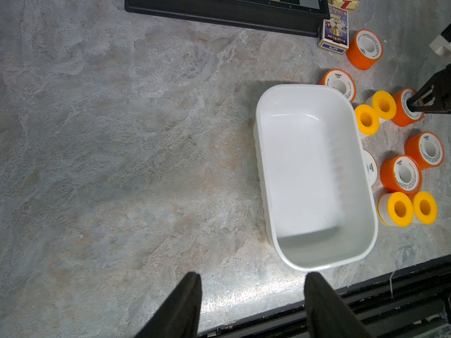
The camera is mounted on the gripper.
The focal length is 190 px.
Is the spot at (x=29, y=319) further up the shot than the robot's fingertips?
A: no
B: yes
A: no
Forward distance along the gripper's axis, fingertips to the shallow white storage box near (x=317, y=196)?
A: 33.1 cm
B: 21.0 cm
B: 21.0 cm
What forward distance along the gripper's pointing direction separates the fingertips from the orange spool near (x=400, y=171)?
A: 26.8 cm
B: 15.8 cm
A: 26.8 cm
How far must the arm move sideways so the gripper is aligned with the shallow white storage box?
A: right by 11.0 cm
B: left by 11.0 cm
A: right by 11.0 cm
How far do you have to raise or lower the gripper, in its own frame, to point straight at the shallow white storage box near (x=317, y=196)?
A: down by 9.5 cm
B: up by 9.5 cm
A: down by 9.5 cm
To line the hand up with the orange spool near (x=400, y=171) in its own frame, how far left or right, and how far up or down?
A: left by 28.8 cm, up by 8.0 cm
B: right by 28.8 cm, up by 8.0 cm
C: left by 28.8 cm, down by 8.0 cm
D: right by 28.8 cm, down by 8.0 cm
D: right by 28.8 cm, down by 8.0 cm
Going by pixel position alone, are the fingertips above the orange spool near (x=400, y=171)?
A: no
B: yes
A: no
